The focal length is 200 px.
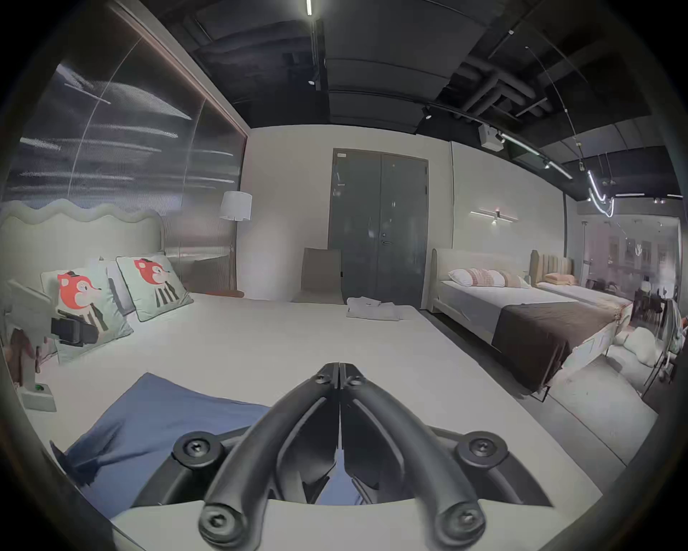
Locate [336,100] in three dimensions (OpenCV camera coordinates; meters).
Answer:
(-0.099, -2.270, 1.980)

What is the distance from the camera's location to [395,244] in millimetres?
2854

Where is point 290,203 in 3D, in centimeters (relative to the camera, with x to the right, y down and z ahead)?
(-75.7, -102.7, 268.2)

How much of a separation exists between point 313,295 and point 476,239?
2.749m

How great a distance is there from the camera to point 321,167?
2.639 m

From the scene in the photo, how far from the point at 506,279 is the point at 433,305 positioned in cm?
119.8

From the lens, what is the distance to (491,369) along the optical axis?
1.220 metres

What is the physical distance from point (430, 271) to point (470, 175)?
1782mm

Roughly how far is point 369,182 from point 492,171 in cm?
233.7

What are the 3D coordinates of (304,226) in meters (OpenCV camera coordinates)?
(-0.544, -0.697, 2.740)

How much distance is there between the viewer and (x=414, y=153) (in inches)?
104.39

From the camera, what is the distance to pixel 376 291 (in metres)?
2.944

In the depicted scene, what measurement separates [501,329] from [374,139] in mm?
2925

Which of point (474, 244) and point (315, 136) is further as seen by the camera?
point (474, 244)

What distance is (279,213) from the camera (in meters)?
2.686

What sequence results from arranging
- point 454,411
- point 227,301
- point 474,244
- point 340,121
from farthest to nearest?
point 474,244 → point 340,121 → point 227,301 → point 454,411

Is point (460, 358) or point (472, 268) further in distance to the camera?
point (472, 268)

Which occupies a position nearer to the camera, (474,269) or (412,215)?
(474,269)

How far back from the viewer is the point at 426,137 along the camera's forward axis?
102.75 inches

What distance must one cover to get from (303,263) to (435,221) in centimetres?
208.6

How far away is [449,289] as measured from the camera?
241.2 centimetres

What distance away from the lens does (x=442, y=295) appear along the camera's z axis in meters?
2.557

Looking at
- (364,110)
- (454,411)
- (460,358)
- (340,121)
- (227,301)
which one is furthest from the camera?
(340,121)
